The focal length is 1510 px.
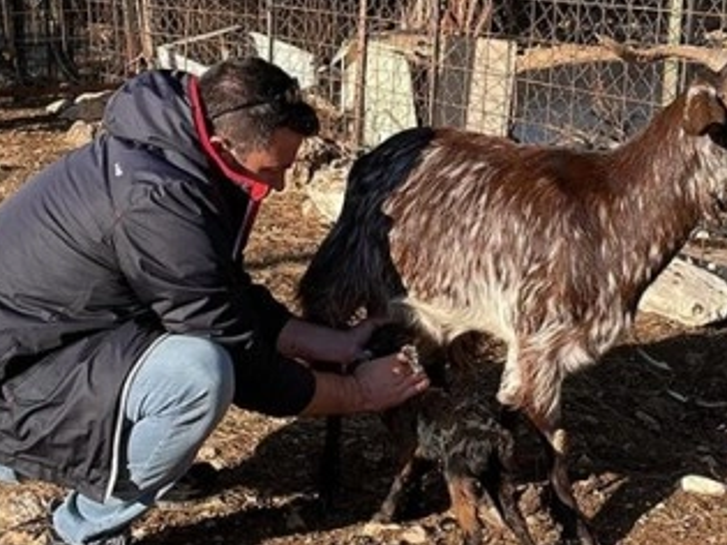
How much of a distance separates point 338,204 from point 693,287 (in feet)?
7.04

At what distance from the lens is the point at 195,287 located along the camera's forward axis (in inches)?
127

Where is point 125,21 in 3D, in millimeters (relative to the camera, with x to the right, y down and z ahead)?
(-1702, -1803, 11052)

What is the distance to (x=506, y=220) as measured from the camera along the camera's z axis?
12.9ft

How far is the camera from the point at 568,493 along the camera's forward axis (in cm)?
383

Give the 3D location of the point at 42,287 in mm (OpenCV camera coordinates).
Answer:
(-687, 32, 3325)

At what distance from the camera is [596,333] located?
3902 millimetres

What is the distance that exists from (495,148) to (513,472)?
957mm

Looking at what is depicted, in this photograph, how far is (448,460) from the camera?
3.57 metres

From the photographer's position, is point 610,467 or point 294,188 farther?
point 294,188

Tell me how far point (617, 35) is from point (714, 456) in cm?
449

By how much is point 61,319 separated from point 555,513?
137 centimetres

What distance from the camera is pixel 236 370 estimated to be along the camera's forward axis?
131 inches

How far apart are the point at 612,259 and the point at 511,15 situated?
492cm

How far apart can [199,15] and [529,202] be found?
6.94 metres

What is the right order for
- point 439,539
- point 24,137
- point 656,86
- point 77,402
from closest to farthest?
point 77,402 → point 439,539 → point 656,86 → point 24,137

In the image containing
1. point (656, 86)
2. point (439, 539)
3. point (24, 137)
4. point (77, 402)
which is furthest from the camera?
point (24, 137)

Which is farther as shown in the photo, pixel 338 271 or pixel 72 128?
pixel 72 128

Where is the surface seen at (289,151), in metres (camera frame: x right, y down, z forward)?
(-0.16, -0.26, 3.30)

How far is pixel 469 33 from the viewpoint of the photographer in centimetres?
789

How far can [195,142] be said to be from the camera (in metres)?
3.24

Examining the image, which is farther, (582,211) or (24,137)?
(24,137)

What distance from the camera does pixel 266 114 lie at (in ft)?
10.6
